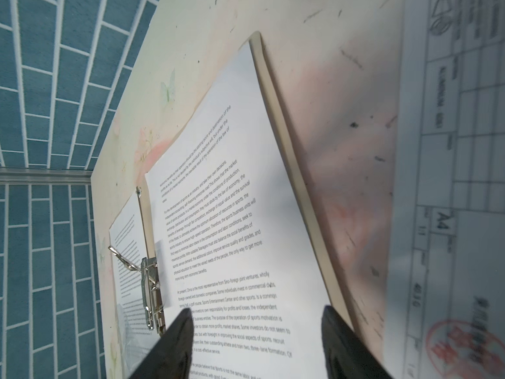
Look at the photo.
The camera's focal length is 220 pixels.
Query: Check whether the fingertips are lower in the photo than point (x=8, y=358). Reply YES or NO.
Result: NO
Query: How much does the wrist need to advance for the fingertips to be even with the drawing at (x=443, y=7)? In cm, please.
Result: Approx. 4.3cm
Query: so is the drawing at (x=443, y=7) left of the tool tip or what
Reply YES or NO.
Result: NO
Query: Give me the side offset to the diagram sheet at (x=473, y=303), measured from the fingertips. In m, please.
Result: Right by 0.081m
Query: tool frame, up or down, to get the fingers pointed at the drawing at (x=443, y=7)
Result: Up
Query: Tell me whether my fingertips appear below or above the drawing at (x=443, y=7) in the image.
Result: Below
